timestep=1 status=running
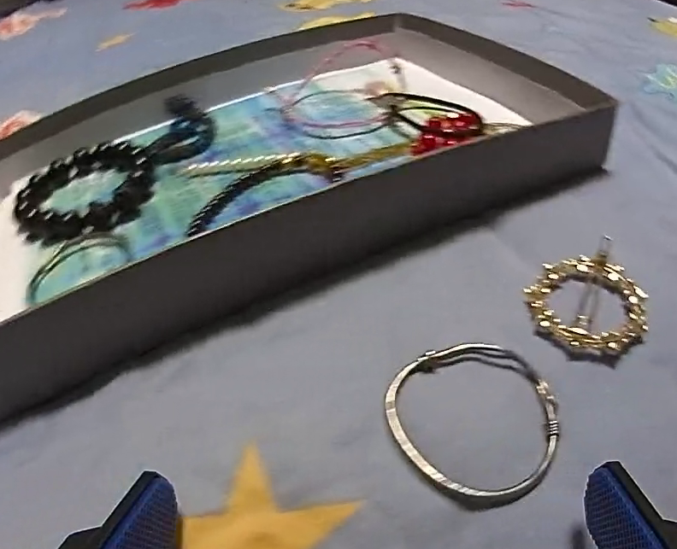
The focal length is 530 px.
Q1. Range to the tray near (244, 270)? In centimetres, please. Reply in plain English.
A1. Measured from the camera, the tray near (244, 270) is 16.3 centimeters away.

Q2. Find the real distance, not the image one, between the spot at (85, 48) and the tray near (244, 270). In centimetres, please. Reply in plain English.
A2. The tray near (244, 270) lies at a distance from the spot at (85, 48) of about 50.5 centimeters.

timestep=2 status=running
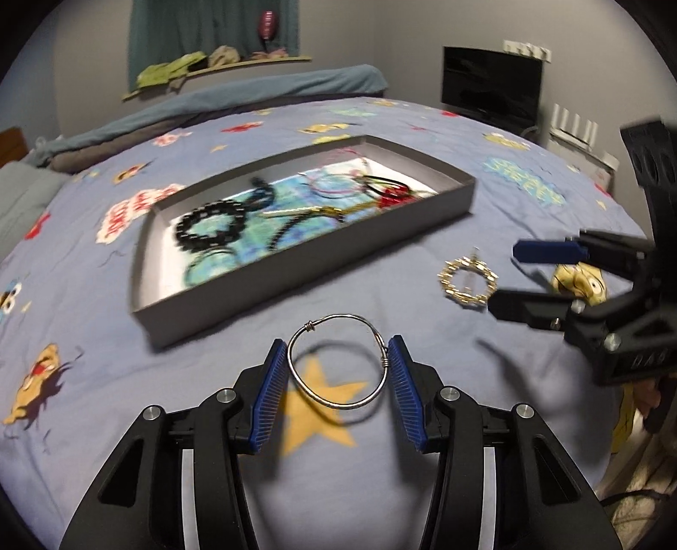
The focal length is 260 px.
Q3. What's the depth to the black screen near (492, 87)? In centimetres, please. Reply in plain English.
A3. From the lens, the black screen near (492, 87) is about 104.5 centimeters away.

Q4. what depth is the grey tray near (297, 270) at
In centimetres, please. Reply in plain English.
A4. In camera coordinates, the grey tray near (297, 270) has a depth of 16.1 centimeters.

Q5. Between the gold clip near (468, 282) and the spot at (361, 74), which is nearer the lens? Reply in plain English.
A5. Between the spot at (361, 74) and the gold clip near (468, 282), the lens is nearest to the gold clip near (468, 282).

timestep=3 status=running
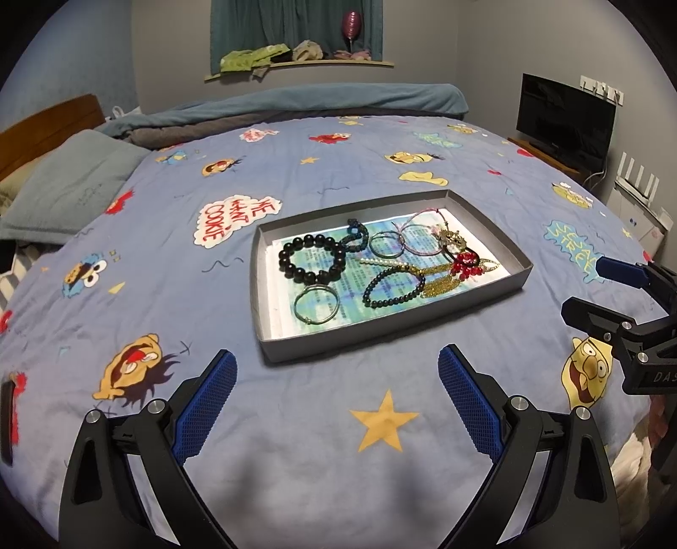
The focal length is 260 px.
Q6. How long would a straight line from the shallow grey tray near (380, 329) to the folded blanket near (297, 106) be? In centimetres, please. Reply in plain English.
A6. The distance of the shallow grey tray near (380, 329) from the folded blanket near (297, 106) is about 110.1 centimeters.

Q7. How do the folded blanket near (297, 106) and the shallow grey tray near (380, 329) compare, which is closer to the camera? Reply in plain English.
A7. Comparing how far the folded blanket near (297, 106) and the shallow grey tray near (380, 329) are from the camera, the nearer is the shallow grey tray.

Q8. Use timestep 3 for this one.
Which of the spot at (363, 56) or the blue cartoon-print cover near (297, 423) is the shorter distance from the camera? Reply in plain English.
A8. Checking the spot at (363, 56) against the blue cartoon-print cover near (297, 423), the one with less depth is the blue cartoon-print cover near (297, 423).

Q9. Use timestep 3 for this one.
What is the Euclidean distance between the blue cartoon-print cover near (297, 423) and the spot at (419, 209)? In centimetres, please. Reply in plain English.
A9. Going straight from the blue cartoon-print cover near (297, 423) to the spot at (419, 209) covers 33.2 centimeters.

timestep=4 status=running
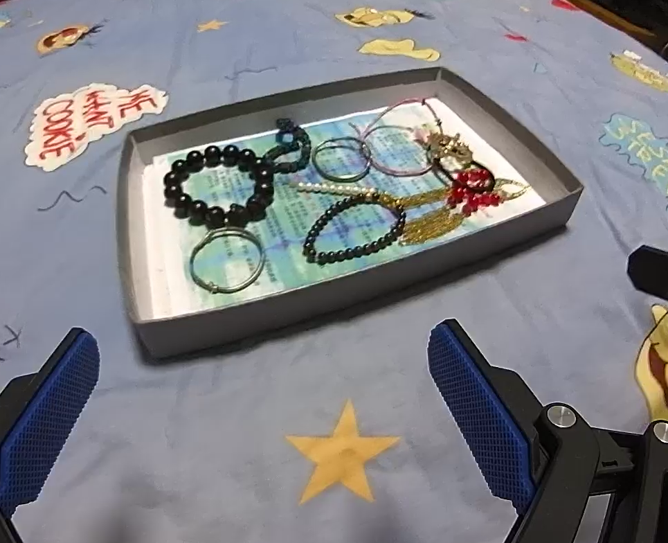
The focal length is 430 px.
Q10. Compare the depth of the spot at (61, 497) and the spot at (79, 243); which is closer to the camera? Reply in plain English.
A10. Comparing the spot at (61, 497) and the spot at (79, 243), the smaller distance from the camera belongs to the spot at (61, 497).

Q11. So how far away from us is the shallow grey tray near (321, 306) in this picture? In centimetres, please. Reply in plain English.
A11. The distance between the lens and the shallow grey tray near (321, 306) is 22.2 centimeters.

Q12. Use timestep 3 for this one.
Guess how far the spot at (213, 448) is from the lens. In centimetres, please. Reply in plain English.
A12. From where the picture was taken, the spot at (213, 448) is about 15.2 centimeters away.

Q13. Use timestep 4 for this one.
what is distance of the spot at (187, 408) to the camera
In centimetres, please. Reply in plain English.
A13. In camera coordinates, the spot at (187, 408) has a depth of 19.1 centimeters.

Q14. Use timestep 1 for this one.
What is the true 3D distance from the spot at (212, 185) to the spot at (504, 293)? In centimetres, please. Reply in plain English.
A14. The spot at (212, 185) and the spot at (504, 293) sit about 14.3 centimeters from each other.

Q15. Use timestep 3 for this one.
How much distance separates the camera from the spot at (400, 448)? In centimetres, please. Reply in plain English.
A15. The spot at (400, 448) is at a depth of 16.4 centimeters.

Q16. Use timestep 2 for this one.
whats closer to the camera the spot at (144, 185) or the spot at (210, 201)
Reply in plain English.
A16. Of the two, the spot at (144, 185) and the spot at (210, 201), the one nearest the camera is the spot at (210, 201).

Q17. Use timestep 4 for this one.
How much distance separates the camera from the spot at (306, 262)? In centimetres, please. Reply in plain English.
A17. The depth at the spot at (306, 262) is 25.8 centimeters.

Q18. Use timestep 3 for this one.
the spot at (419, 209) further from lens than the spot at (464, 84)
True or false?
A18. False

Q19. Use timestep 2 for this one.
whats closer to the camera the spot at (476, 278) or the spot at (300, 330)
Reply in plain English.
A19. Between the spot at (476, 278) and the spot at (300, 330), the lens is nearest to the spot at (300, 330).

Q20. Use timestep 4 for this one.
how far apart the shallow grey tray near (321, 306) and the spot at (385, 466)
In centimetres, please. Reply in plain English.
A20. The vector from the shallow grey tray near (321, 306) to the spot at (385, 466) has a length of 8.8 centimeters.

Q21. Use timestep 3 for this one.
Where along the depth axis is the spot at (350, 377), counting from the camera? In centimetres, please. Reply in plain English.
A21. Along the camera's viewing axis, the spot at (350, 377) is 20.3 centimeters out.

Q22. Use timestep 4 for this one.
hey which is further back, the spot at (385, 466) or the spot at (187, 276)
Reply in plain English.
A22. Checking the spot at (385, 466) against the spot at (187, 276), the farther from the camera turns out to be the spot at (187, 276).

